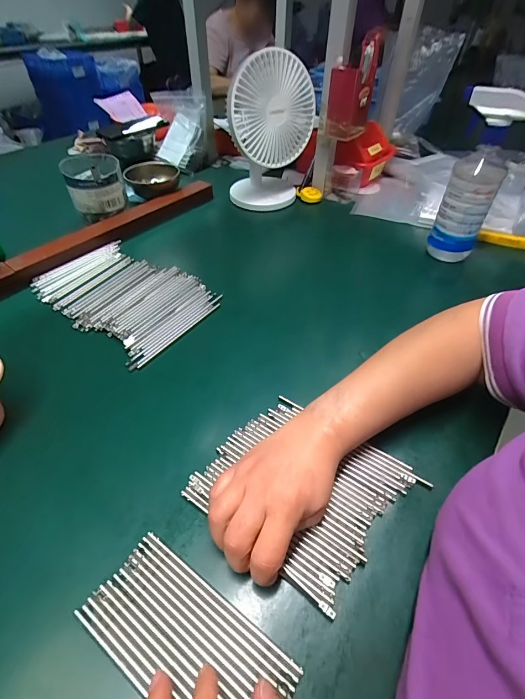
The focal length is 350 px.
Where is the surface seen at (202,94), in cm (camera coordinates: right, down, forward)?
(-13.7, -58.4, 79.4)

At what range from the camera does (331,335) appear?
94.0 centimetres

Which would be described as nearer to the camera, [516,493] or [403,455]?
[516,493]

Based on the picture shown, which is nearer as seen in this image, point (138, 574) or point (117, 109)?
point (138, 574)

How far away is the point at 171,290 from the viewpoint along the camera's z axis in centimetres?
50.1

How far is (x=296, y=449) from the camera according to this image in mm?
283

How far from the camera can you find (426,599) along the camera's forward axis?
227 mm

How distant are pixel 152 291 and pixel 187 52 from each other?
24.45 inches

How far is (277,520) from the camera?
240mm

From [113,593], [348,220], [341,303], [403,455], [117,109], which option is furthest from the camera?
[117,109]

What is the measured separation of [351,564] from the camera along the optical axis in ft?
0.88

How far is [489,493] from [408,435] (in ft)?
0.35

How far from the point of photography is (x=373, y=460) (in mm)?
323

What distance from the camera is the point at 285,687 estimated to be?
220 mm

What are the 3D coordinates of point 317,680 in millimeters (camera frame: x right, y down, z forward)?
(35, 213, 223)

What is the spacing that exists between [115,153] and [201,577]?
0.95 metres

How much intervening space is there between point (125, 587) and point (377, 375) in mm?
263

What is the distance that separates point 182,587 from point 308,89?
0.74 m

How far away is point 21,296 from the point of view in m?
0.51

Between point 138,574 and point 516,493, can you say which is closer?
point 516,493

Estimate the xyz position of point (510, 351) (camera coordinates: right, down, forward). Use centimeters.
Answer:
(20.3, 0.2, 28.5)

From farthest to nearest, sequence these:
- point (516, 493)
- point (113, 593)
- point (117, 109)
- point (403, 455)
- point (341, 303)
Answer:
point (117, 109) > point (341, 303) > point (403, 455) > point (113, 593) > point (516, 493)

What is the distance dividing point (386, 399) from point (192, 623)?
0.22m
